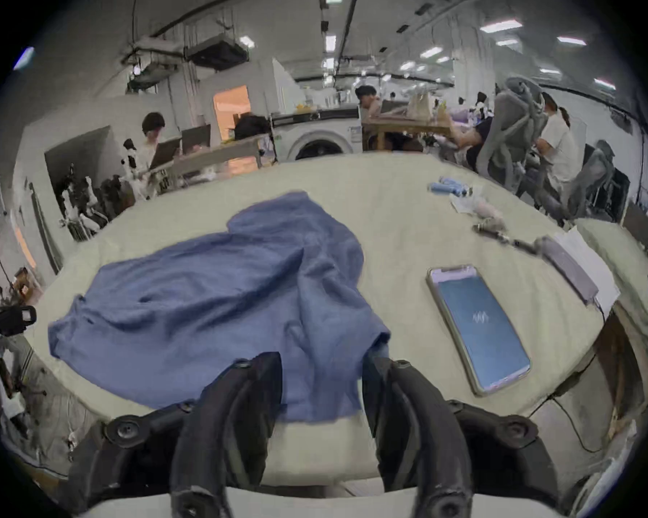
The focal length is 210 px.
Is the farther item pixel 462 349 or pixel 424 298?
pixel 424 298

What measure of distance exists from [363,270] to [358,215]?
0.161 m

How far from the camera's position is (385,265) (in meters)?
0.260

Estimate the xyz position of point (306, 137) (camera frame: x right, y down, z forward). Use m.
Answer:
(-0.109, -0.794, 1.199)

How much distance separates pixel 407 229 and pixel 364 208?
0.117 m

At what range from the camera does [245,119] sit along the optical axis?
3.607 feet

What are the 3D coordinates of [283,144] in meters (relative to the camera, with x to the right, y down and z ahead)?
(-0.264, -0.762, 1.222)

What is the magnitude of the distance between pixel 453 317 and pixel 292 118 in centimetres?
141.0

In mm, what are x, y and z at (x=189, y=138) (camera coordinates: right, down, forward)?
(-1054, -966, 1220)

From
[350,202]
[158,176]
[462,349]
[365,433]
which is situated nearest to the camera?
[365,433]

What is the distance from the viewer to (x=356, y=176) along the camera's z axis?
626mm

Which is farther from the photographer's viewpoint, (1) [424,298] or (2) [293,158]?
(2) [293,158]

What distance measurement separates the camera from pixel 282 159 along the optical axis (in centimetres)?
128.4

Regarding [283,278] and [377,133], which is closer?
[283,278]

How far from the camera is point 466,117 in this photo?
1.204 metres

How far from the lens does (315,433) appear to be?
12.5cm

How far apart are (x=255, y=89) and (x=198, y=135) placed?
194.65 inches

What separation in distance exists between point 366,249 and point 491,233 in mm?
234

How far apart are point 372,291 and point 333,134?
4.207ft

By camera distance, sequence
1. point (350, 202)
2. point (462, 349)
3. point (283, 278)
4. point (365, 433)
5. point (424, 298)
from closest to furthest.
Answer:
point (365, 433)
point (462, 349)
point (424, 298)
point (283, 278)
point (350, 202)

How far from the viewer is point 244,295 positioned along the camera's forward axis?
0.231 meters

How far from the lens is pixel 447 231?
305mm

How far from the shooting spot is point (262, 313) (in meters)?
0.226
